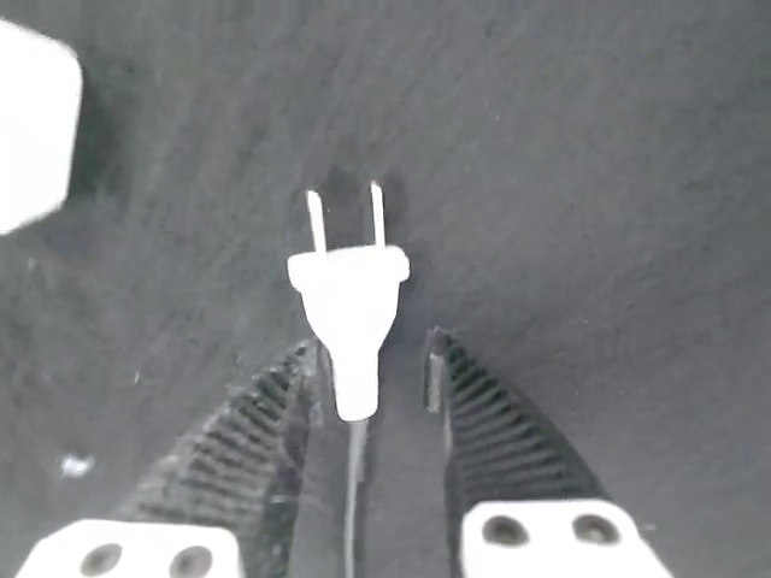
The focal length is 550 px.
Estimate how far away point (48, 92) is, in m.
0.097
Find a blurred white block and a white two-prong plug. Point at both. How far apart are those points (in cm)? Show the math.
Blurred white block: at (27, 125), depth: about 9.4 cm
White two-prong plug: at (351, 294), depth: about 11.0 cm
Difference in the image plane: about 6.2 cm
Depth difference = 11.0 - 9.4 = 1.6 cm
Distance = sqrt(difference in the image plane^2 + depth difference^2) = sqrt(6.2^2 + 1.6^2) = 6.4 cm
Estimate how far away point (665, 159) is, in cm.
11.6
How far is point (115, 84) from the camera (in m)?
0.106
